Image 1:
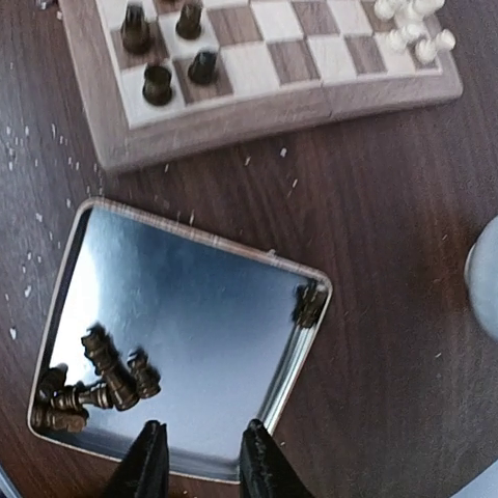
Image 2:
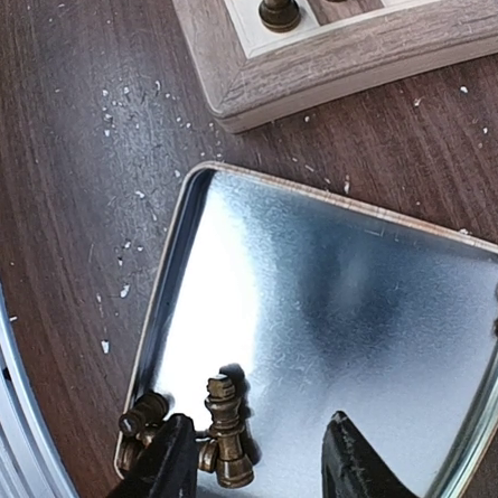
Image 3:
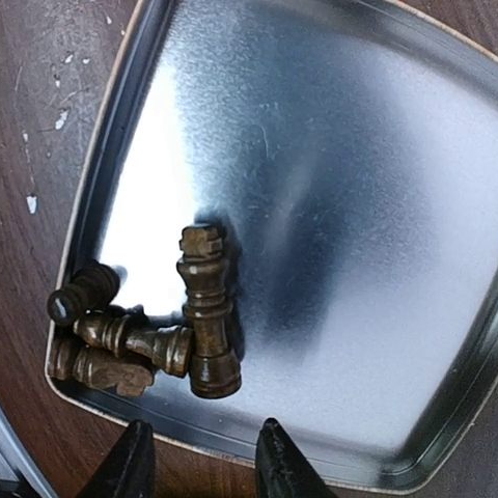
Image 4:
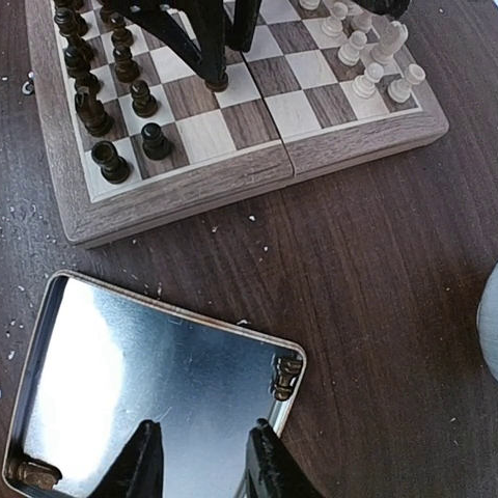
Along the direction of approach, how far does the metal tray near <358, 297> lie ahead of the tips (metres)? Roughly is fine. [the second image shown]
0.07 m.
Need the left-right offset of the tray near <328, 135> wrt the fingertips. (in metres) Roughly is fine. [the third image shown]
Right: 0.04 m.
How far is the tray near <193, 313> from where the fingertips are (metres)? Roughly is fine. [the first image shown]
0.13 m.
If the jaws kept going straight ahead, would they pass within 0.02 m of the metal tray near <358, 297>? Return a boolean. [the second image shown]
False
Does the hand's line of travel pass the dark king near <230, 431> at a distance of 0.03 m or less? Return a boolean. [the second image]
False
